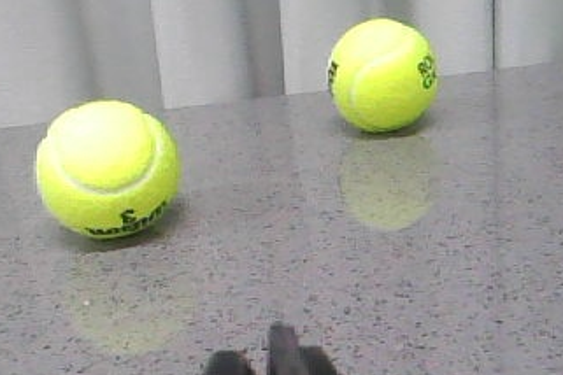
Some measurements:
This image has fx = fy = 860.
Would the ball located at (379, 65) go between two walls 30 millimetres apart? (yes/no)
no
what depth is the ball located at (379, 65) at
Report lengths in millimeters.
519 millimetres
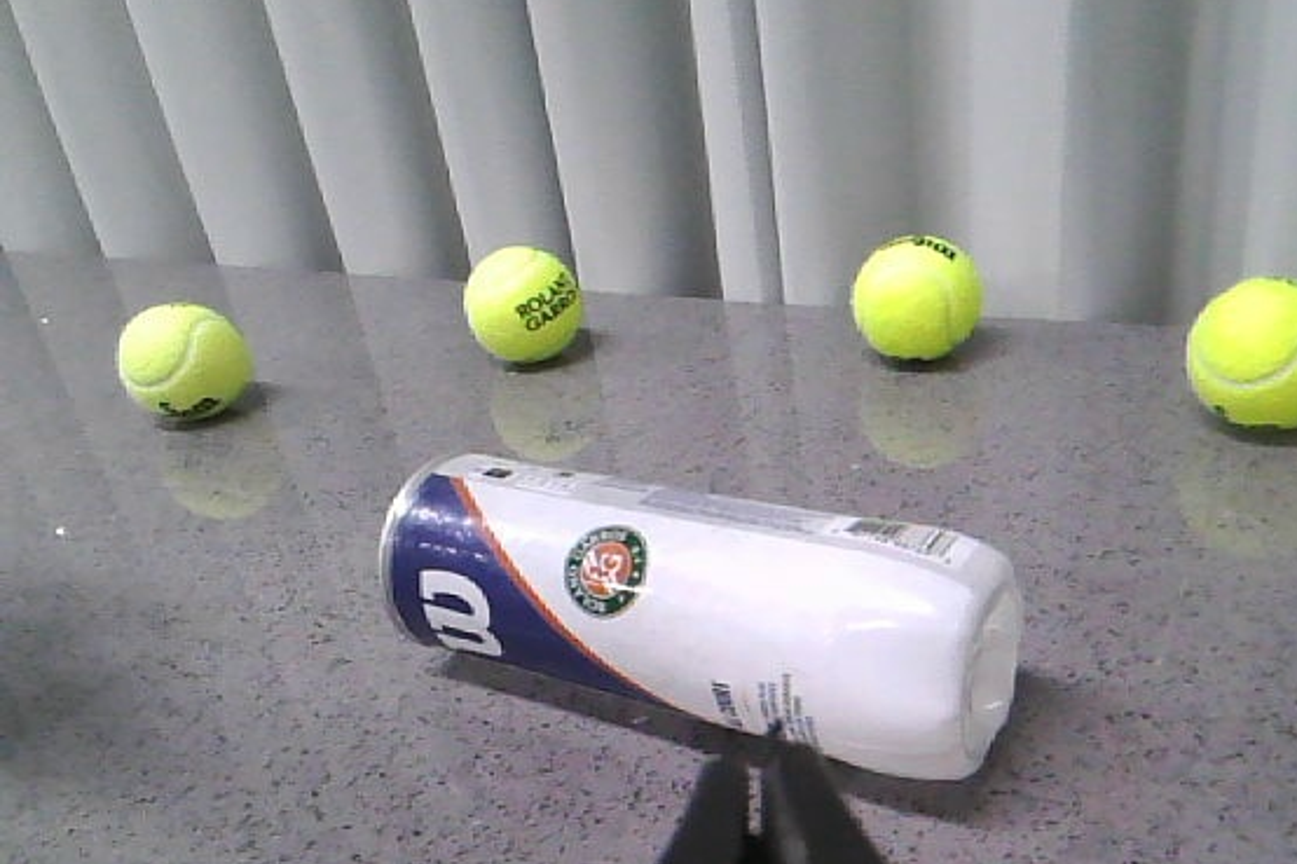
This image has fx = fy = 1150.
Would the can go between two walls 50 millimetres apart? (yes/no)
no
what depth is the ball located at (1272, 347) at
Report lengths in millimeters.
484 millimetres
